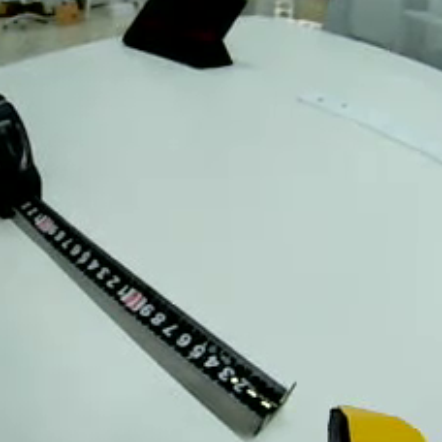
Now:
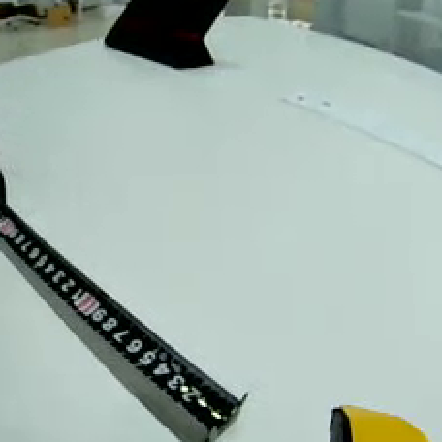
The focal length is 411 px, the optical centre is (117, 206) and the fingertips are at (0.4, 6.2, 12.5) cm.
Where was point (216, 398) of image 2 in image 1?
[265, 388]
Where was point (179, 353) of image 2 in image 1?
[228, 346]
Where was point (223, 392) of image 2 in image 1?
[271, 382]
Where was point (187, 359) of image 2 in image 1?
[235, 351]
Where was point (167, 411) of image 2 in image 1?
[219, 402]
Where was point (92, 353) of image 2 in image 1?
[140, 348]
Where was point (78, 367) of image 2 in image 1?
[116, 362]
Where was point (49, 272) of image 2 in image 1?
[93, 268]
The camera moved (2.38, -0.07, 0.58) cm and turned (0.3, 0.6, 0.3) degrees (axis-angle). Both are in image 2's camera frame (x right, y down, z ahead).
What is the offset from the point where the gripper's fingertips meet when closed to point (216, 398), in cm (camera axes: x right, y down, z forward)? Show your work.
Match in image 1: (265, 388)
Lens distortion: too large to triangulate
Estimated depth ~ 16.9 cm
Right of the camera ~ 4.5 cm
Down from the camera ~ 8.8 cm
Offset = (right, down, depth) - fingertips = (4.5, 8.8, 16.9) - (0.4, 6.2, 12.5) = (4.1, 2.6, 4.4) cm
Would closing now pinch that exact spot? no
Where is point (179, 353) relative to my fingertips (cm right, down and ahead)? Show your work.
Match in image 1: (228, 346)
Lens distortion: too large to triangulate
Estimated depth ~ 19.2 cm
Right of the camera ~ 3.1 cm
Down from the camera ~ 7.2 cm
Offset = (right, down, depth) - fingertips = (3.1, 7.2, 19.2) - (0.4, 6.2, 12.5) = (2.7, 1.0, 6.7) cm
Would closing now pinch that exact spot? no
